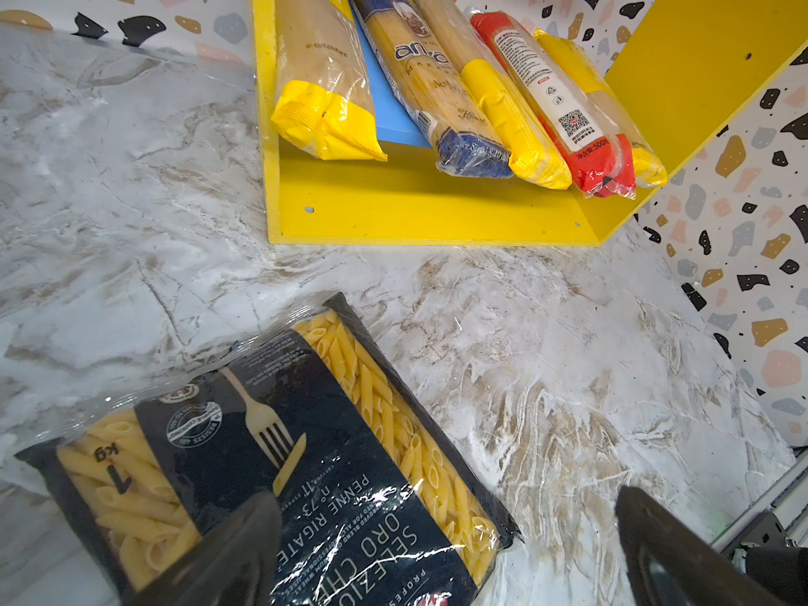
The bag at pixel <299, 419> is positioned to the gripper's left.
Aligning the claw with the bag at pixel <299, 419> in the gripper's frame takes 103 millimeters to the left and 78 millimeters down.
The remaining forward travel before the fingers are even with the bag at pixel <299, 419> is 124 millimeters.
